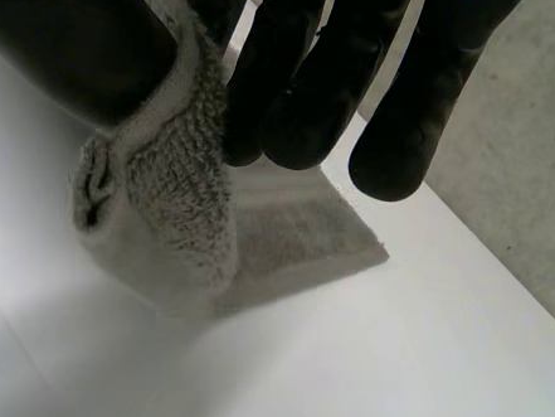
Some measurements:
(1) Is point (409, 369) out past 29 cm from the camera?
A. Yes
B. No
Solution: A. Yes
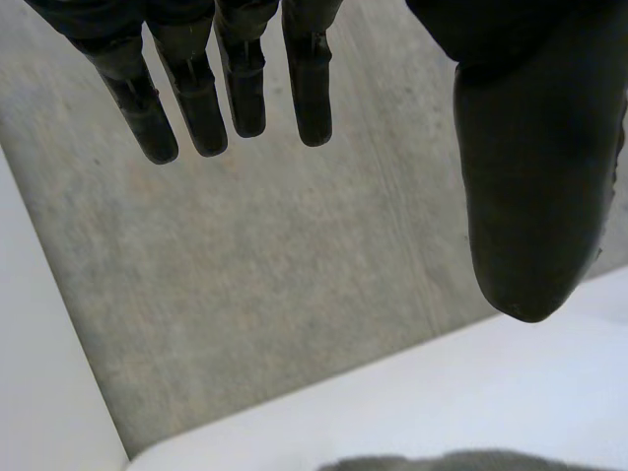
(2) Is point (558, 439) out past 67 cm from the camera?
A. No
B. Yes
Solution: A. No
